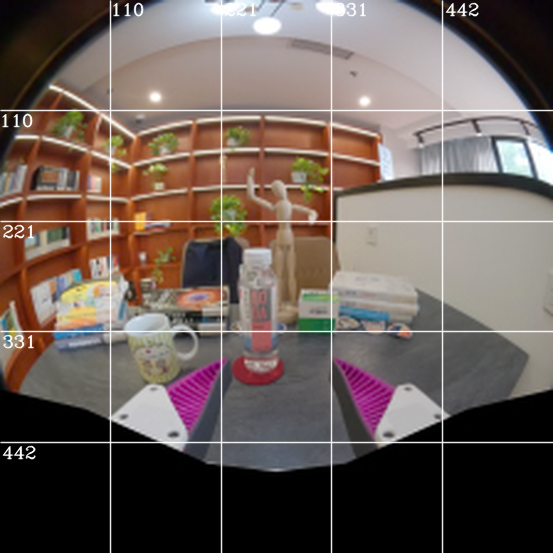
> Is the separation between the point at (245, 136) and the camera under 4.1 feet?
no
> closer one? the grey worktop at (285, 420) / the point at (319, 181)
grey worktop at (285, 420)
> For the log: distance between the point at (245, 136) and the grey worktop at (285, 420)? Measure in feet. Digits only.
7.9
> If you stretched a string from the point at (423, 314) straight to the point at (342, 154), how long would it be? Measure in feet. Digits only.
7.3
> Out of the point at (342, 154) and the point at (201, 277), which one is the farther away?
point at (342, 154)
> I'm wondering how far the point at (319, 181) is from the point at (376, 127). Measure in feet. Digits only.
4.1
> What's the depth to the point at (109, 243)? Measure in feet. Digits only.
5.7
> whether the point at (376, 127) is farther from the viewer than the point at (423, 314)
yes
